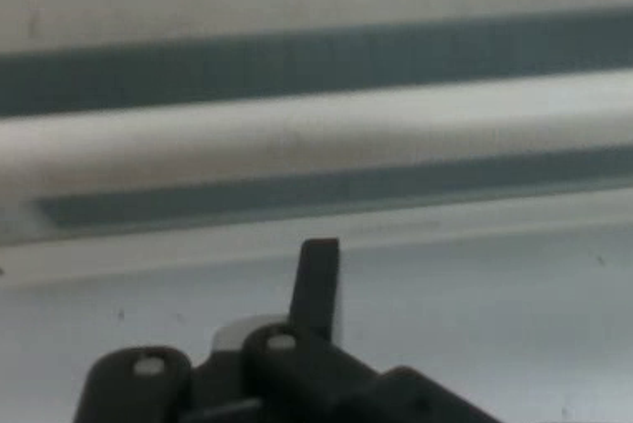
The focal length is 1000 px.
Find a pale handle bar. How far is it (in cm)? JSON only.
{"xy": [390, 126], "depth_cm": 27.4}
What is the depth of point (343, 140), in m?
0.274
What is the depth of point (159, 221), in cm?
48.0
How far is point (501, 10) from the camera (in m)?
0.317
